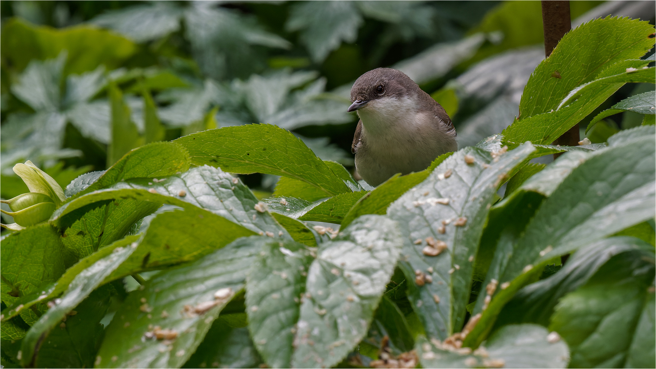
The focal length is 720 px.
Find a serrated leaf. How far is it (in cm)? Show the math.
Location: (187, 197)
Endpoints: (55, 210), (258, 201)
Span in pixels = √((258 - 55)² + (210 - 201)²) = 203 px
Real span ≈ 9.5 cm
Distance from the camera = focal length · real span / span in pixels = 720 · 9.5 / 203 = 33.7 cm
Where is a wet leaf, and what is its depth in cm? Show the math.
Location: (344, 290)
Endpoints: (306, 366), (381, 217)
Span in pixels = √((381 - 306)² + (366 - 217)²) = 167 px
Real span ≈ 7.0 cm
Distance from the camera = focal length · real span / span in pixels = 720 · 7.0 / 167 = 30.2 cm
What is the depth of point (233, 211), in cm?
33.8
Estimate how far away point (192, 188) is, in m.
0.34
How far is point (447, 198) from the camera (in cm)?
33.2
